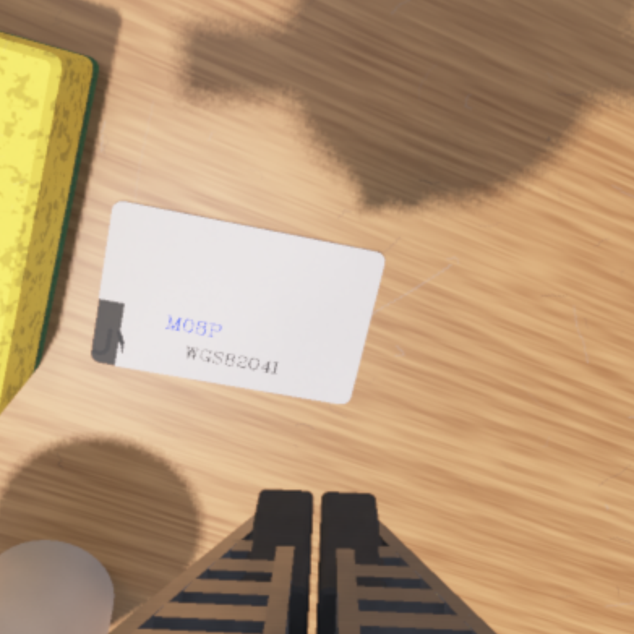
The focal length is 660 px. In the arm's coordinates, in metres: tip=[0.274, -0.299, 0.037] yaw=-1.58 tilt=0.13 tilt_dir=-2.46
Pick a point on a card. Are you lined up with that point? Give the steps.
Card: at (234, 304)
Going straight down, the gripper lands at: (295, 303)
Offset right in the image ≈ -0.020 m
Offset up in the image ≈ 0.000 m
Image right, in the arm's axes = (cos(yaw), sin(yaw)) = (cos(-1.58), sin(-1.58)) = (-0.009, -1.000)
Image up, in the arm's axes = (-sin(yaw), cos(yaw)) = (1.000, -0.009)
Move = offset right * image right + offset up * image up = -0.020 * (-0.009, -1.000) + 0.000 * (1.000, -0.009) = (0.000, 0.020) m
Target = tip + move = (0.274, -0.299) + (0.000, 0.020) = (0.274, -0.279) m
Length of the move = sqrt(0.000^2 + 0.020^2) = 0.02000 m
Lined up (within 0.02 m)? 0.02000 >= 0.02, so no
